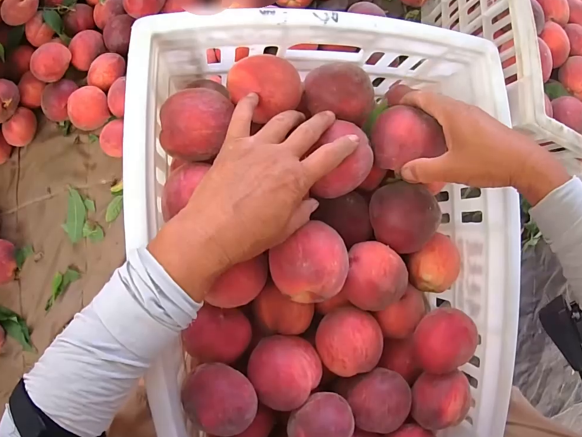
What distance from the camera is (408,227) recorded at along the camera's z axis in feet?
1.107

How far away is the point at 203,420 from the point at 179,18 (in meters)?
0.345

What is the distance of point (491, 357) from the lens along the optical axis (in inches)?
12.44

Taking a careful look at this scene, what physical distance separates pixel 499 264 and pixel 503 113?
152mm

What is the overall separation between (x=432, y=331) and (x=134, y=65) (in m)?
0.364

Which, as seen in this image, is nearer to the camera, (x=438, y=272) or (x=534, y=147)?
(x=534, y=147)

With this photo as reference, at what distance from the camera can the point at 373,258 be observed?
32.5 cm

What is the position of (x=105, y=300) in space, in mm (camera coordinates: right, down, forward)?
(-122, 50, 210)

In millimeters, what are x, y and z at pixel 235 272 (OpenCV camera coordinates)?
(-47, 45, 303)

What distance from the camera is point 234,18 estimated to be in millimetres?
269

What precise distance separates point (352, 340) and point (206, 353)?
139 mm

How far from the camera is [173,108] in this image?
0.286 metres

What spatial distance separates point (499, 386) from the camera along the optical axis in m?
0.298

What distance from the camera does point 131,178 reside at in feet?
0.831

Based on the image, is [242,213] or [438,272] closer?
[242,213]

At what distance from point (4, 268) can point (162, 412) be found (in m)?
0.436

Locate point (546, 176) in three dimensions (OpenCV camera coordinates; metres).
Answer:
(0.188, -0.037, 0.220)

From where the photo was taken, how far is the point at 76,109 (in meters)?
0.465

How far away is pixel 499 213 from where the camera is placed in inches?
12.27

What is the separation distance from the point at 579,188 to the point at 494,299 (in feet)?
0.504
